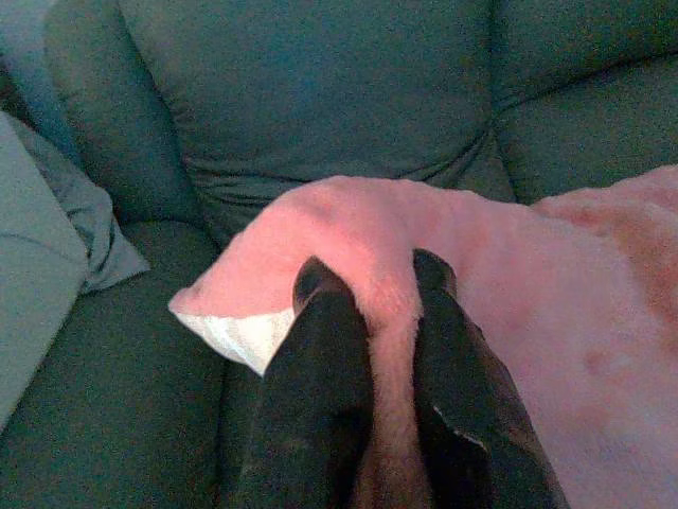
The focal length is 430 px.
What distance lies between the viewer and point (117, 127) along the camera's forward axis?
60.1 cm

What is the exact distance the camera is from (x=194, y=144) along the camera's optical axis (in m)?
0.60

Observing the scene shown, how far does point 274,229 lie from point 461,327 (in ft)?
0.22

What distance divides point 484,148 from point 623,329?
2.014 feet

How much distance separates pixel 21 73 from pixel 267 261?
2.125 feet

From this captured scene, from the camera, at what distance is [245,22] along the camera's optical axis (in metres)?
0.53

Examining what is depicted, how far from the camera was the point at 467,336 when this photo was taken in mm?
65

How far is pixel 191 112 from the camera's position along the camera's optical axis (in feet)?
1.90

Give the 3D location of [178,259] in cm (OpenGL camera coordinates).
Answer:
(-21.9, -0.7, -58.1)

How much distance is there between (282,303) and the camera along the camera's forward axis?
0.385 feet

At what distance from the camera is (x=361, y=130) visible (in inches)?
23.23

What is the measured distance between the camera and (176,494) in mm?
359

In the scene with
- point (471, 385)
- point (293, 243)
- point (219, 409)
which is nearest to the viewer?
point (471, 385)

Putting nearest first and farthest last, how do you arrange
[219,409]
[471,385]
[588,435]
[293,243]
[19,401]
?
1. [471,385]
2. [588,435]
3. [293,243]
4. [19,401]
5. [219,409]

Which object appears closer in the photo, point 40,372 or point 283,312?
point 283,312

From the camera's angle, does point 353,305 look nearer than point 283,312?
Yes

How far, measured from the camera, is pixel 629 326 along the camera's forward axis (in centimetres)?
11.1

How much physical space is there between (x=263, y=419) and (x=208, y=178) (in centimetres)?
60.5

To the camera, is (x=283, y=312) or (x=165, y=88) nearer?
(x=283, y=312)

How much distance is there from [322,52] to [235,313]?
0.49 metres

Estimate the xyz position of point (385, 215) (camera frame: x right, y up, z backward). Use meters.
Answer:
(0.010, 0.009, -0.099)

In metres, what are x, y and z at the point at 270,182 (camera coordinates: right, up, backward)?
(-0.098, 0.098, -0.598)

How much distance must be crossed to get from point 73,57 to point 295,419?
66.6cm
